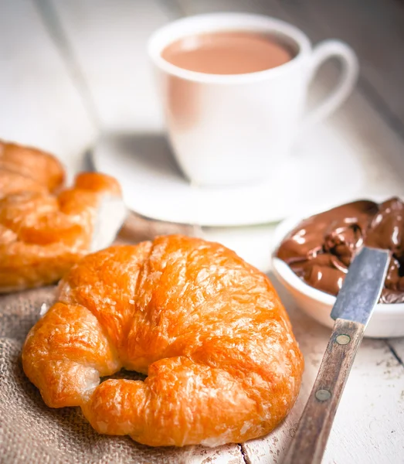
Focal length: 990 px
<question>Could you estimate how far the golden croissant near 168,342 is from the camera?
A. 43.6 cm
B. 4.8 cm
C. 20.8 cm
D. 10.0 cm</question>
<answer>A.</answer>
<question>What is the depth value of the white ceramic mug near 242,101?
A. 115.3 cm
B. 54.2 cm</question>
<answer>B.</answer>
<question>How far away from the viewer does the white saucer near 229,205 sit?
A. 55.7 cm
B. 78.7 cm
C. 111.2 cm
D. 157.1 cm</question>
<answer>A.</answer>
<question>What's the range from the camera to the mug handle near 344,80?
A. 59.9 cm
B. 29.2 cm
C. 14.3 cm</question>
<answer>A.</answer>
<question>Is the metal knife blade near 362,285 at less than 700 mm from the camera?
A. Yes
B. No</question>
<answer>A.</answer>
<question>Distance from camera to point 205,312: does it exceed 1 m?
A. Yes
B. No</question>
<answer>B.</answer>
